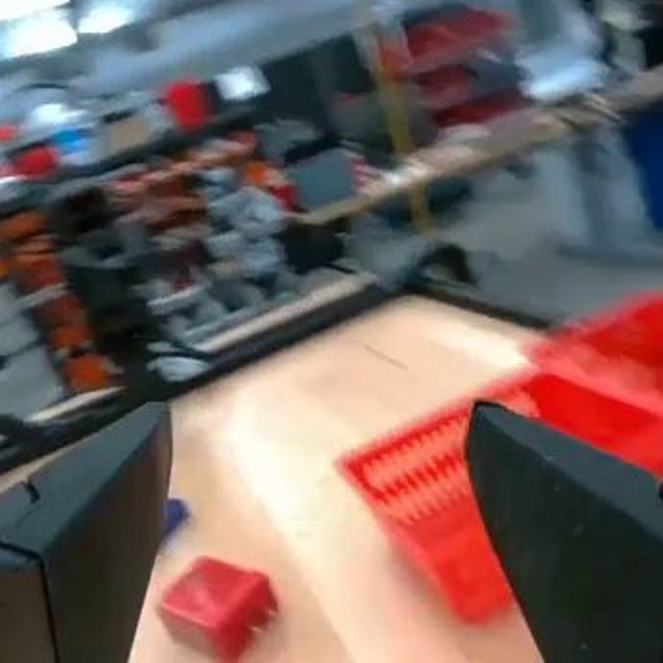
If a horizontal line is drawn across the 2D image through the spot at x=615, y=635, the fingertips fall above it.
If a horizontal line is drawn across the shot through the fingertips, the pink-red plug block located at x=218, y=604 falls below it.
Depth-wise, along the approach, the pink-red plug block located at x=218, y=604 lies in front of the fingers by 164 mm.
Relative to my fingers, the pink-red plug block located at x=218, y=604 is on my left.
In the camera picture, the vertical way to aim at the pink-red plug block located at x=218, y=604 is down.
